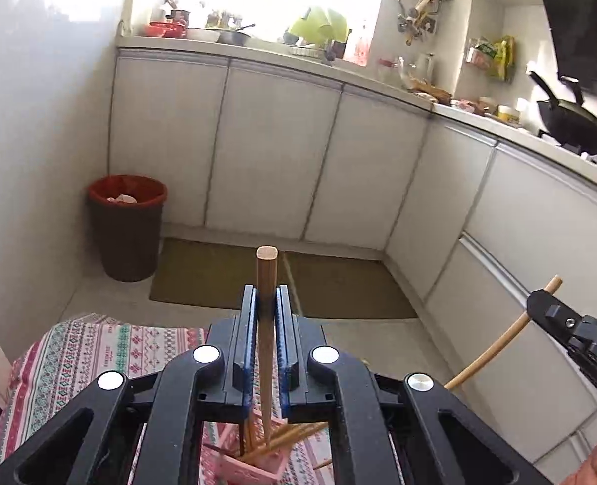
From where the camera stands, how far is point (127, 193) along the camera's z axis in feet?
3.181

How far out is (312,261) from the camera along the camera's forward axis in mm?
1334

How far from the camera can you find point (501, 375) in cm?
69.1

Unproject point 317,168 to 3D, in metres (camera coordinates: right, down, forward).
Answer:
(0.074, -0.281, 1.149)

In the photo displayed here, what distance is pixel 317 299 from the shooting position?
44.70 inches

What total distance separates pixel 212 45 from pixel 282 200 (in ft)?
2.112

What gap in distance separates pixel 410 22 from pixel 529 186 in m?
1.239

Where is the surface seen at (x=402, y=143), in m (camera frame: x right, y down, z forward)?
(0.428, -0.392, 1.153)

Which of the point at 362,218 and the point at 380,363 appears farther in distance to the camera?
the point at 362,218

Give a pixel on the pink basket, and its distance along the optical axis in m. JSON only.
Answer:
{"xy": [257, 471], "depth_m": 0.266}

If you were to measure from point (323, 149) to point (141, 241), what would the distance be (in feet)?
2.374

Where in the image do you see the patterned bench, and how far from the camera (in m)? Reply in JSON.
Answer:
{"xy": [79, 358], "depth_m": 0.388}

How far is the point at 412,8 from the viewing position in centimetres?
126.9

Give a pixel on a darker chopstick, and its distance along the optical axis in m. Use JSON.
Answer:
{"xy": [267, 273], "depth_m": 0.113}

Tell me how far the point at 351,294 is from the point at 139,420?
1.182m

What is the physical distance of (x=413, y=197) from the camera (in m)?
1.233

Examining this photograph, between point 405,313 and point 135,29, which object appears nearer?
point 135,29

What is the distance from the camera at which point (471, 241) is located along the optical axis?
90.2 centimetres

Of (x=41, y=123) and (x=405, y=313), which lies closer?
(x=41, y=123)

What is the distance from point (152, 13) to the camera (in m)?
0.948
